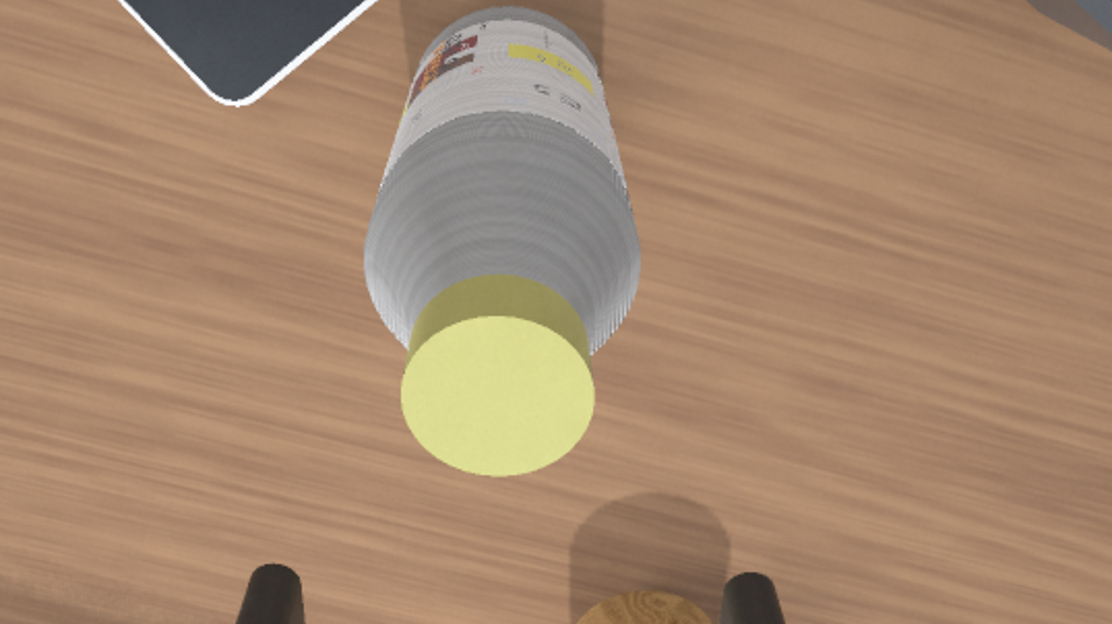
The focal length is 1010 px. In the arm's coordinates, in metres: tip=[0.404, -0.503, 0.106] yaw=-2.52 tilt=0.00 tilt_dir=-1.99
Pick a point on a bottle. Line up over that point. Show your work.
Bottle: at (503, 242)
Where the gripper would land: (513, 388)
Offset right in the picture ≈ -0.001 m
Offset up in the picture ≈ 0.014 m
Picture right, in the arm's axes = (cos(yaw), sin(yaw)) = (cos(-2.52), sin(-2.52)) = (-0.813, -0.582)
Picture up, in the arm's axes = (-sin(yaw), cos(yaw)) = (0.582, -0.813)
Move = offset right × picture right + offset up × picture up = -0.001 × (-0.813, -0.582) + 0.014 × (0.582, -0.813) = (0.009, -0.011) m
New position = tip + move = (0.404, -0.503) + (0.009, -0.011) = (0.413, -0.514) m
Distance to move = √(0.009² + (-0.011)²) = 0.014 m
Lined up to begin with (within 0.02 m)? 0.014 < 0.02, so yes
